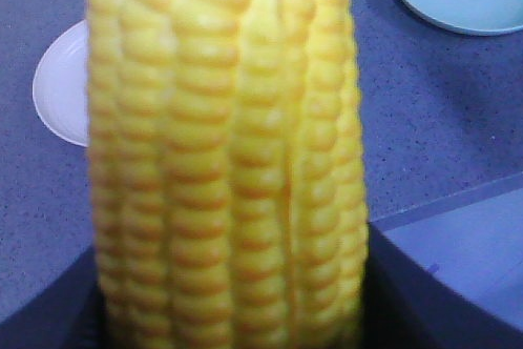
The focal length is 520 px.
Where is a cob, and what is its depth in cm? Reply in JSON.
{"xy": [226, 148], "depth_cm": 7.6}
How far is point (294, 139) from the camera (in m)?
0.079
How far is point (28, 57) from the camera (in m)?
0.634
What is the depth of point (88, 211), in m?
0.514
